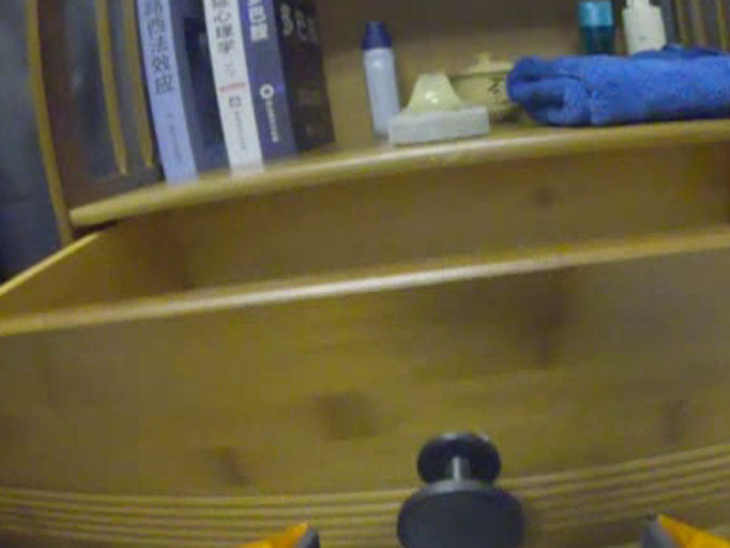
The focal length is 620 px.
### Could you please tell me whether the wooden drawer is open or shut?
It's open.

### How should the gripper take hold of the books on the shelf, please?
Grip one book firmly by its spine and slide it out slowly, so the neighbouring books don't topple.

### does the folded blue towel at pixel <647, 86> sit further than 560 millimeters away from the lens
nope

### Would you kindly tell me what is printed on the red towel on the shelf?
The towel is blue, not red.

